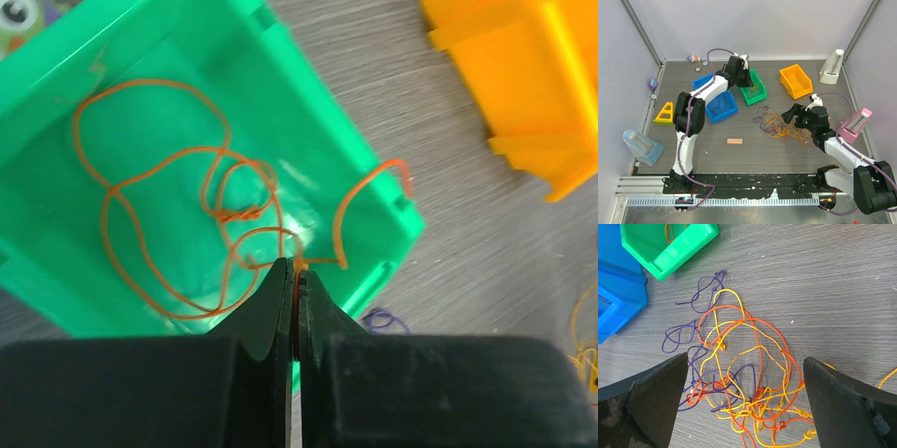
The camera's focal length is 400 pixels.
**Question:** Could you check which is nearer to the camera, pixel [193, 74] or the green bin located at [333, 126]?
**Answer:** The green bin located at [333, 126]

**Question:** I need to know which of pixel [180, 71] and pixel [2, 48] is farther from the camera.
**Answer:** Pixel [180, 71]

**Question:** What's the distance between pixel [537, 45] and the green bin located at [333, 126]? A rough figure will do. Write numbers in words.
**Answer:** Fourteen centimetres

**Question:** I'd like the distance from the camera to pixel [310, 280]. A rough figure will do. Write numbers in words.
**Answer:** Twelve centimetres

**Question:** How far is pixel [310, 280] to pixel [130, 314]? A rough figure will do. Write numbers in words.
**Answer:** Ten centimetres

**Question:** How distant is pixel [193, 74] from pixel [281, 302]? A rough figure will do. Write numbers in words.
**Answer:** Fifteen centimetres

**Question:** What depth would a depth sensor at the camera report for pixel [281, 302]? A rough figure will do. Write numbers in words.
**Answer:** Ten centimetres

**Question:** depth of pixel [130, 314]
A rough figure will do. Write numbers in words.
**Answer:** Eighteen centimetres

